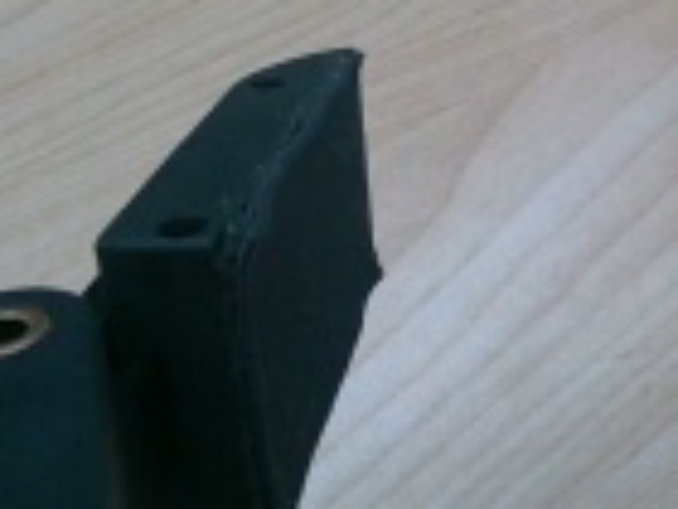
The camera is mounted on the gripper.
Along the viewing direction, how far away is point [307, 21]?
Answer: 253 millimeters
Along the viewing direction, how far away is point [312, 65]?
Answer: 110 millimeters
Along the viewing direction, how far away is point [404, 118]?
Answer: 232 millimeters
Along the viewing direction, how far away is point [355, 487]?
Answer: 186 millimeters
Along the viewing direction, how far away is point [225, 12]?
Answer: 259 millimeters
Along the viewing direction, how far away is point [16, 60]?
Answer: 257 millimeters
